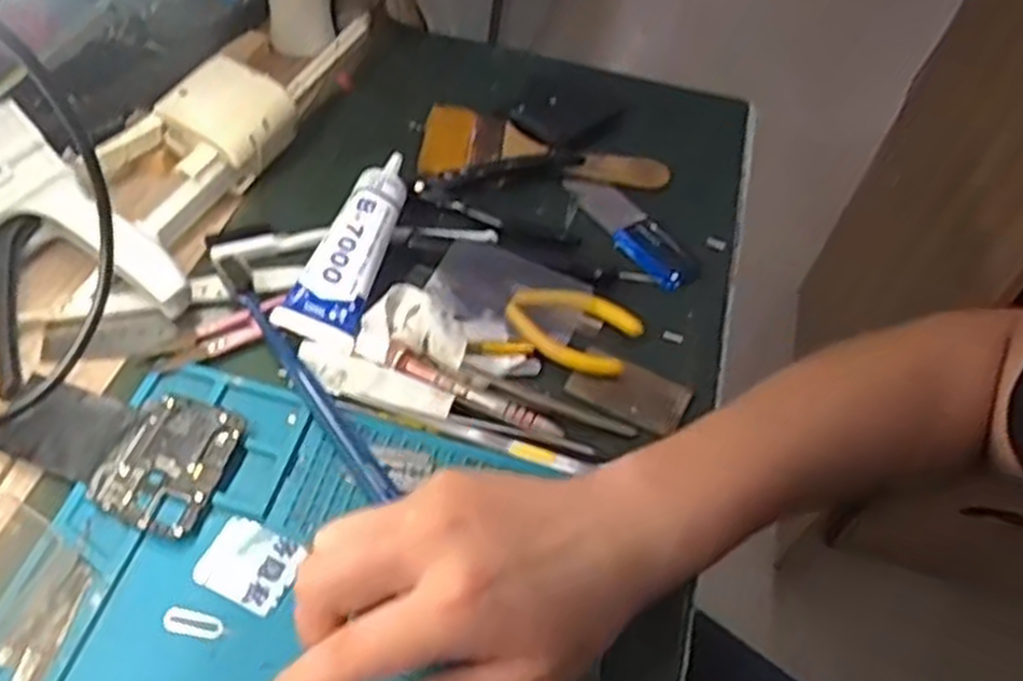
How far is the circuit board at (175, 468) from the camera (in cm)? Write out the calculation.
Opposite edges: (206, 404), (128, 526)
True span parallel to the image plane ≈ 6.9 cm
Apparent span = sqrt((206 - 128)^2 + (526 - 404)^2) = 145 px
Focal length ≈ 850 px
Distance = focal length * true span / apparent span = 850 * 6.9 / 145 = 40.4 cm
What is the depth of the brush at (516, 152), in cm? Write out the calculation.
Opposite edges: (417, 155), (669, 169)
True span parallel to the image plane ≈ 16.8 cm
Apparent span = sqrt((669 - 417)^2 + (169 - 155)^2) = 252 px
Distance = focal length * true span / apparent span = 850 * 16.8 / 252 = 56.7 cm
